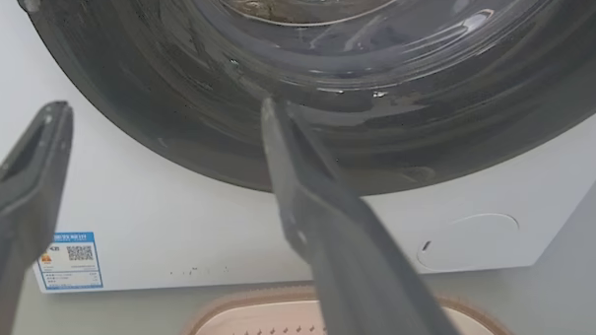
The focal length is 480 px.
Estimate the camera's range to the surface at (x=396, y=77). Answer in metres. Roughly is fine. about 0.43 metres
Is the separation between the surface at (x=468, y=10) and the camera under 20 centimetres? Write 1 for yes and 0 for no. 0
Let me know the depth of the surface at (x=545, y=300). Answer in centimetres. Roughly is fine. about 73 centimetres
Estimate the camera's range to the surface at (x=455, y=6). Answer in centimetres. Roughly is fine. about 43 centimetres
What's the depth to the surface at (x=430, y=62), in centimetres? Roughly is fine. about 44 centimetres
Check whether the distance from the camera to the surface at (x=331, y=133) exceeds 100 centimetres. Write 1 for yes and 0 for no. 0
